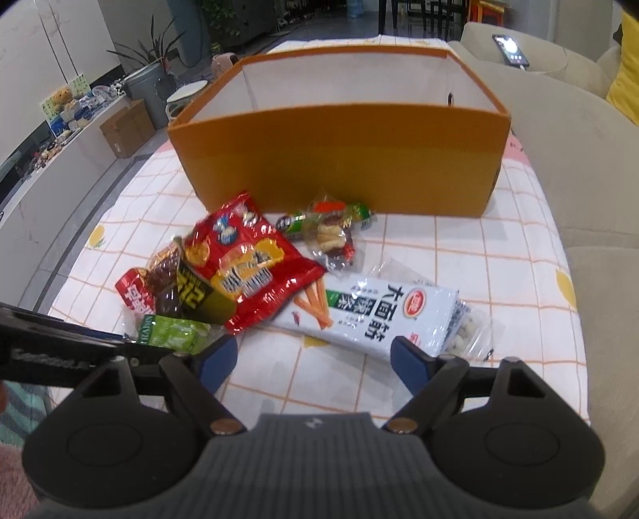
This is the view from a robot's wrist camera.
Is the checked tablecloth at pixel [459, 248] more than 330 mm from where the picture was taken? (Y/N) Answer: N
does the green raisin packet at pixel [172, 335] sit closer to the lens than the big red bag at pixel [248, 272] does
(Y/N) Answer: Y
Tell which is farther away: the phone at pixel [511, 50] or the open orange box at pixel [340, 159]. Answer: the phone
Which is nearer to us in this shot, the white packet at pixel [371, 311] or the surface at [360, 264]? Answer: the white packet at pixel [371, 311]
